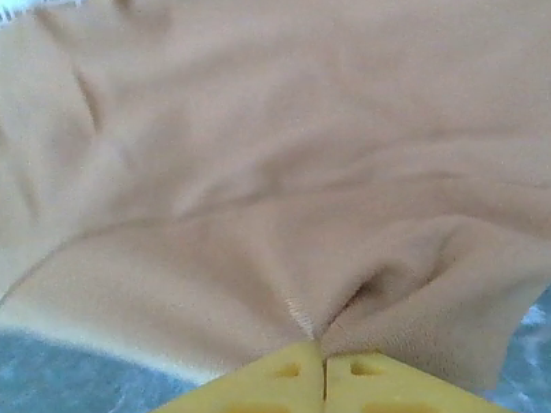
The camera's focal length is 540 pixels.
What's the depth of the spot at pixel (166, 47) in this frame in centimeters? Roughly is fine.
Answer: I'd estimate 18 cm.
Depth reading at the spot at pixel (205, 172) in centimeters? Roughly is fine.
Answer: Approximately 19 cm.
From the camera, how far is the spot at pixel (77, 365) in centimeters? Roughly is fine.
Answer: About 24 cm.
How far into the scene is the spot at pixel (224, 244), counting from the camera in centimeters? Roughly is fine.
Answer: I'd say 18 cm.
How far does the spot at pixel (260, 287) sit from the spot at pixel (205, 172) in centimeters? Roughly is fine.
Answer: Roughly 4 cm.
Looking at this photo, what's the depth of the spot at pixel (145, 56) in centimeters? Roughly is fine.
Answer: Its depth is about 19 cm.
